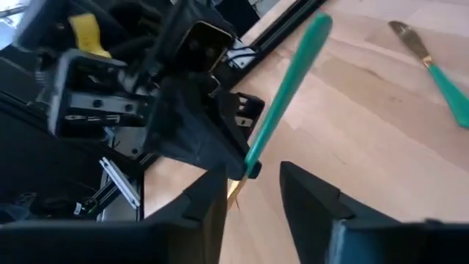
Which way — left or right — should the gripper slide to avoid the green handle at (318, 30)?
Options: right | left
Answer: left
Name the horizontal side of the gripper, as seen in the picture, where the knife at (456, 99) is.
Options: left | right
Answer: right
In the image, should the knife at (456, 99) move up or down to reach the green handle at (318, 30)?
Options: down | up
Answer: up
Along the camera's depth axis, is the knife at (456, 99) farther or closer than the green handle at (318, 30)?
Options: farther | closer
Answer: farther
